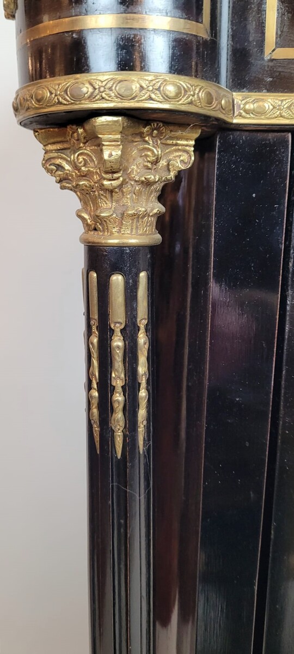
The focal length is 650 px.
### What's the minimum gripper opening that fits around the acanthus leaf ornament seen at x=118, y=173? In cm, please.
My estimate is 8.6 cm.

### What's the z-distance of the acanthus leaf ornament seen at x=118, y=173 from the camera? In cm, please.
The camera is 38.1 cm from the acanthus leaf ornament seen at x=118, y=173.

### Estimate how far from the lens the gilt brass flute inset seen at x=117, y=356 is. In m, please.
I'd say 0.412 m.

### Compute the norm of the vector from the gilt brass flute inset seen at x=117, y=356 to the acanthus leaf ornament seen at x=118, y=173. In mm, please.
Straight line: 113 mm.

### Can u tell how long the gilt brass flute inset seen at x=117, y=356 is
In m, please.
It measures roughly 0.116 m.

